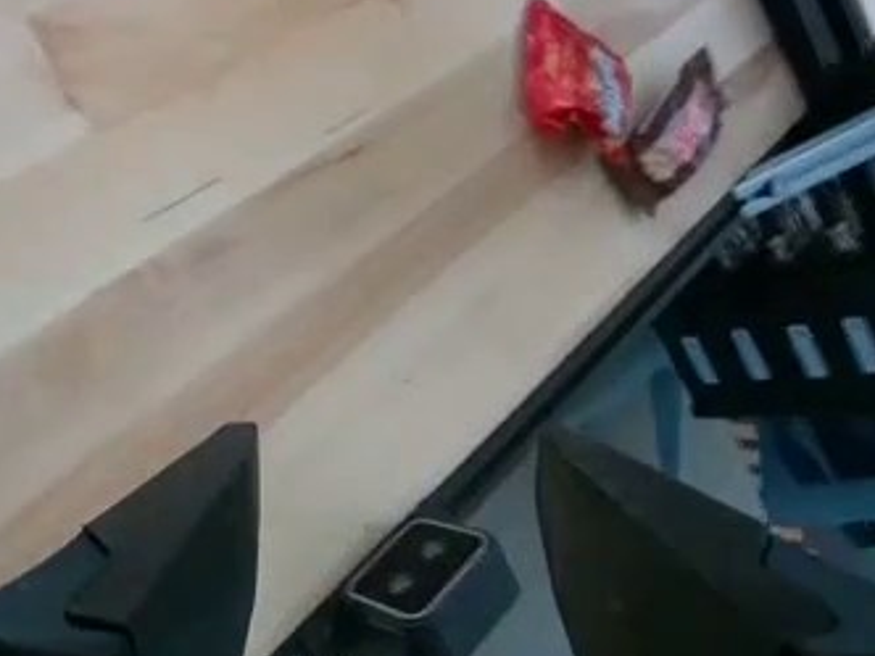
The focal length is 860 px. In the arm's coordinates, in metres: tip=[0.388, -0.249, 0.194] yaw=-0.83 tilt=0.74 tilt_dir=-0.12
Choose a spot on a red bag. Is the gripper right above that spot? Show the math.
Red bag: at (575, 69)
Going straight down, the gripper lands at: (8, 430)
Error right in the picture ≈ 0.251 m
Error up in the picture ≈ 0.168 m
Picture right, in the arm's axes = (cos(yaw), sin(yaw)) = (cos(-0.83), sin(-0.83)) = (0.675, -0.738)
Picture up, in the arm's axes = (-sin(yaw), cos(yaw)) = (0.738, 0.675)
Move = error right × picture right + error up × picture up = 0.251 × (0.675, -0.738) + 0.168 × (0.738, 0.675) = (0.293, -0.072) m
Target = tip + move = (0.388, -0.249) + (0.293, -0.072) = (0.681, -0.321) m
Length of the move = √(0.293² + (-0.072)²) = 0.302 m
Lined up (within 0.02 m)? 0.302 ≥ 0.02, so no
